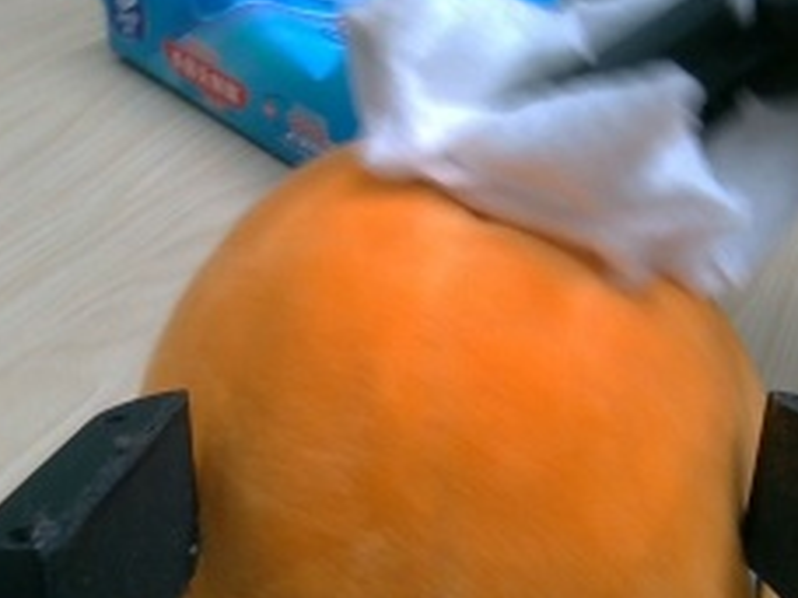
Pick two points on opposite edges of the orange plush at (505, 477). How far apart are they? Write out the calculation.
Real size ≈ 6.8 cm
Opposite edges: (201, 477), (747, 477)
Apparent size = 747 - 201 = 546 px
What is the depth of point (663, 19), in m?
0.11
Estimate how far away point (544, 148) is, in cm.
10.0
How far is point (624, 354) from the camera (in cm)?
9.6
